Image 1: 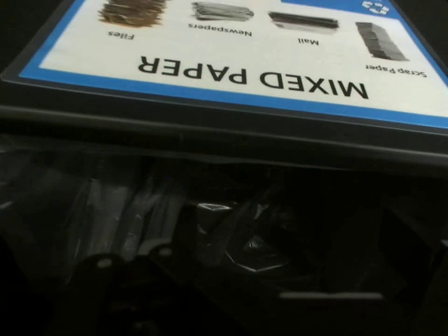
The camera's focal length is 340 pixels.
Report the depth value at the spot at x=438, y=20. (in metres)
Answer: 0.336 metres.
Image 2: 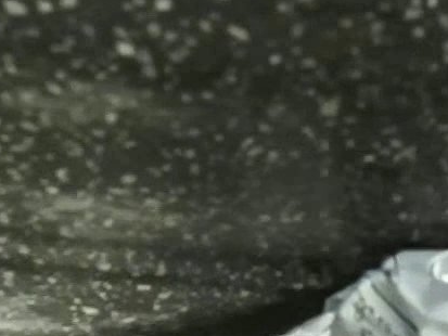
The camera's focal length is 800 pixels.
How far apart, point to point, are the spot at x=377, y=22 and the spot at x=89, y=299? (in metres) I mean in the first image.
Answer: 0.326 metres.
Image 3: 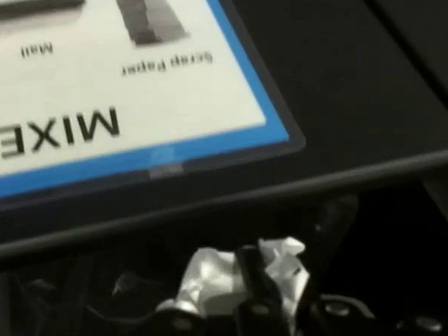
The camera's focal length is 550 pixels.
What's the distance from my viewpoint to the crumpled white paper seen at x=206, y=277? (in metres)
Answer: 0.152 metres.
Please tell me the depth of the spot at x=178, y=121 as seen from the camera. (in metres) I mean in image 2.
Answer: 0.129 metres.
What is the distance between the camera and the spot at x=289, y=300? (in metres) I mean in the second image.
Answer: 0.187 metres.
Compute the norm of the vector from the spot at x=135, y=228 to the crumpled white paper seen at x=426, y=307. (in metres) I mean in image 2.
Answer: 0.059 metres.
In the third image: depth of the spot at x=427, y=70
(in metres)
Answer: 0.294 metres.
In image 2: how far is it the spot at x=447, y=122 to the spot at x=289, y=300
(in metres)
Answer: 0.075 metres.
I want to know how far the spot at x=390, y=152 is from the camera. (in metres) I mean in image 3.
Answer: 0.255 metres.
